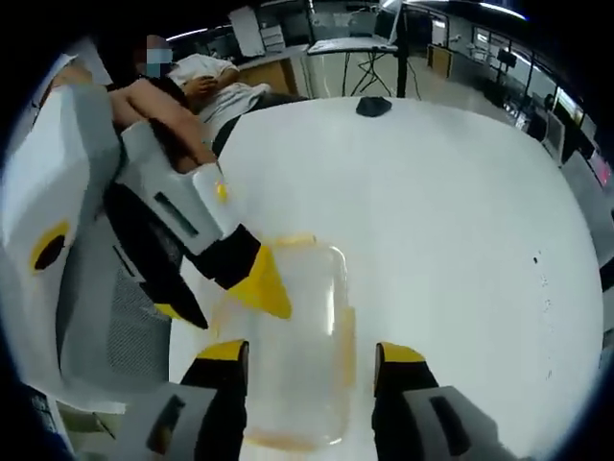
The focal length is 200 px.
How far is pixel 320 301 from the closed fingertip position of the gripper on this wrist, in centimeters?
9.1

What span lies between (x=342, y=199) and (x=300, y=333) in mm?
183

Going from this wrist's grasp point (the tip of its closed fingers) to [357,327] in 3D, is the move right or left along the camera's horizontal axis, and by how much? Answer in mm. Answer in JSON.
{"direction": "right", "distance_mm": 41}

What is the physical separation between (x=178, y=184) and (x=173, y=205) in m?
0.013

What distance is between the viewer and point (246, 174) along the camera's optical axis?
0.335 metres

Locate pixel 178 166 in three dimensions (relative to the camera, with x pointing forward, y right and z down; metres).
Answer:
(0.065, -0.052, -0.031)

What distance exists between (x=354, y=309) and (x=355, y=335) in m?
0.029

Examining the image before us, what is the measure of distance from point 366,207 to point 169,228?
239 mm

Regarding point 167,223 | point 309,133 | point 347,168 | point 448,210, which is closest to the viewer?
point 167,223

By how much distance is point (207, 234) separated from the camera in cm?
7.9

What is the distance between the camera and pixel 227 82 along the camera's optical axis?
628 millimetres

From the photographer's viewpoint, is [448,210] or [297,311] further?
[448,210]

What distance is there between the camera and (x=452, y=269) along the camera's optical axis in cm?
20.5

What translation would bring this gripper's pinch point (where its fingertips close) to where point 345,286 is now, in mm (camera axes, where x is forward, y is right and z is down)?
(93, 31, -8)

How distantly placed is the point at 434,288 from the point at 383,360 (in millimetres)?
165

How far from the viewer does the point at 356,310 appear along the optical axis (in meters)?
0.207

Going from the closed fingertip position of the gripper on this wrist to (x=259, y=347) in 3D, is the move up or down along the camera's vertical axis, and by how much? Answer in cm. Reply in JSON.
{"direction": "down", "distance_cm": 6.1}

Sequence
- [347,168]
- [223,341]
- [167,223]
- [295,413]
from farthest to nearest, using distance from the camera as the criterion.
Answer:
[347,168] → [223,341] → [295,413] → [167,223]

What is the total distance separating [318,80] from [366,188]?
85.34 inches

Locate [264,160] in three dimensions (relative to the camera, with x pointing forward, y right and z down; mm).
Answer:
(344, -81, -153)

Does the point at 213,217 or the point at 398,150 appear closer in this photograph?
the point at 213,217

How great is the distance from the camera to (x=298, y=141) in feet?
1.168

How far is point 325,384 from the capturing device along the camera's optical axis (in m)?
0.175

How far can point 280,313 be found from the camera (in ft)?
0.400

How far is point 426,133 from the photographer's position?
328 millimetres

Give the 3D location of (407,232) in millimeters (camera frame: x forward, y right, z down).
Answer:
(238, 127, -15)

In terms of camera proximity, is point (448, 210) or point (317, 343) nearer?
point (317, 343)
